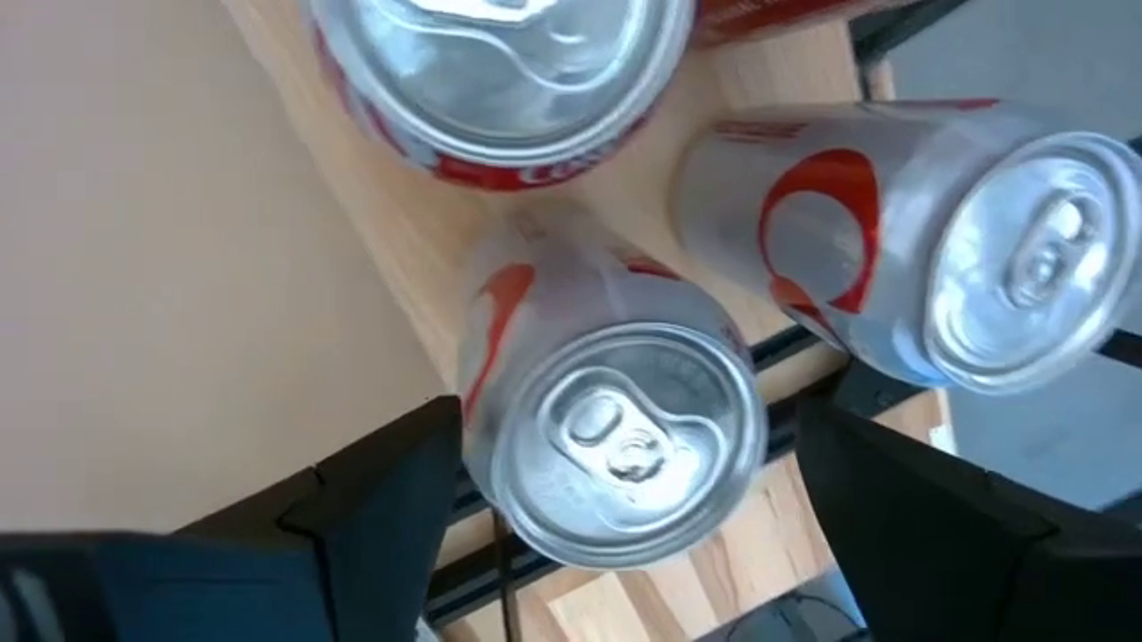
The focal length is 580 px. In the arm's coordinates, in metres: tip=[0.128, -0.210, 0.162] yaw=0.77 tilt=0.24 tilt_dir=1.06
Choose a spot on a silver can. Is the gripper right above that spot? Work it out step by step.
Silver can: at (614, 428)
Where the gripper would land: (630, 416)
Gap right in the picture ~ -0.003 m
Gap up in the picture ~ -0.003 m
Picture right, in the arm's axes = (cos(yaw), sin(yaw)) = (cos(0.77), sin(0.77)) = (0.718, 0.696)
Picture up, in the arm's axes = (-sin(yaw), cos(yaw)) = (-0.696, 0.718)
Move = gap right * picture right + gap up * picture up = -0.003 * (0.718, 0.696) + (-0.003) * (-0.696, 0.718) = (0.000, -0.004) m
Goal = tip + move = (0.128, -0.210) + (0.000, -0.004) = (0.128, -0.214) m
Distance to move = sqrt(0.000**2 + (-0.004)**2) = 0.004 m
Lined up (within 0.02 m)? 0.004 < 0.02, so yes
